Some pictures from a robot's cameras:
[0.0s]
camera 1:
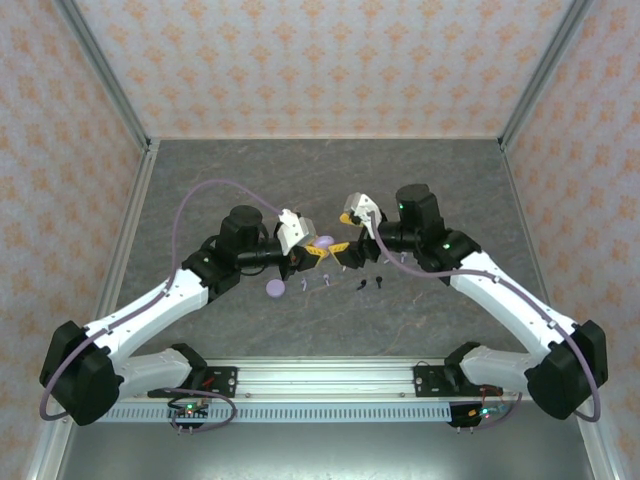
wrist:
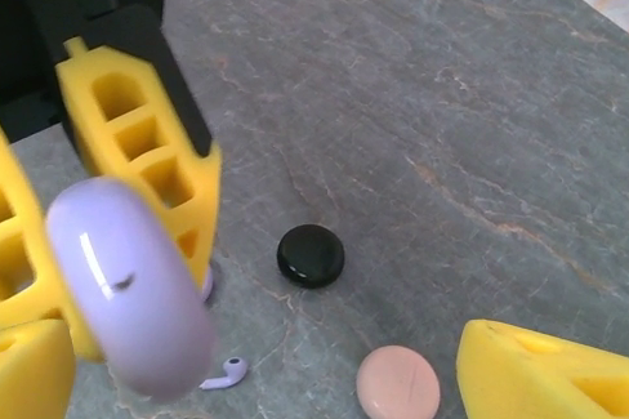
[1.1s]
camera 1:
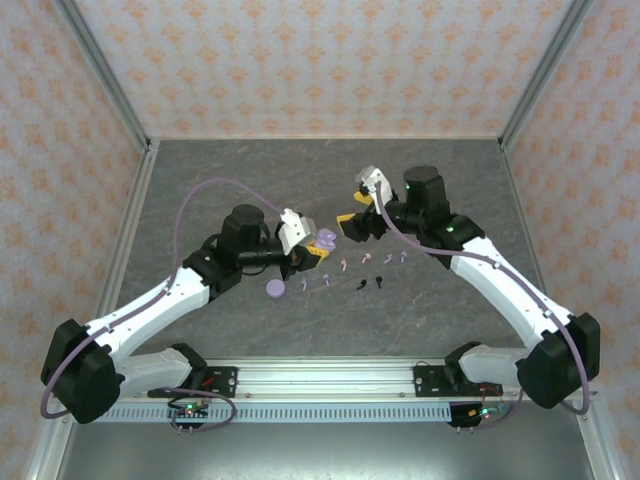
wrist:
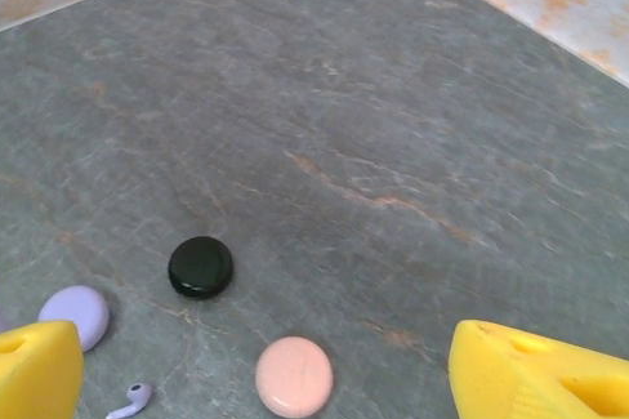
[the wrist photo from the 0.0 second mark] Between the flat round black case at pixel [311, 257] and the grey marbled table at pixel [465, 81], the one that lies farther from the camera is the grey marbled table.
